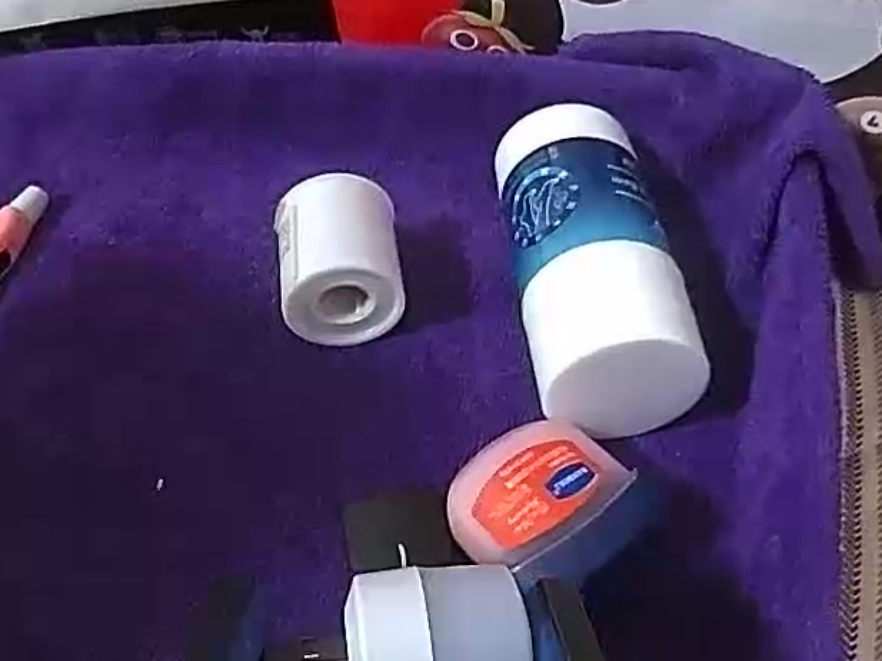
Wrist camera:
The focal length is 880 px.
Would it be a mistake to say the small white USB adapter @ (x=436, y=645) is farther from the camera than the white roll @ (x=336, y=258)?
Yes
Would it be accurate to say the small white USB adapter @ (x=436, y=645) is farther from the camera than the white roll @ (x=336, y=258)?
No
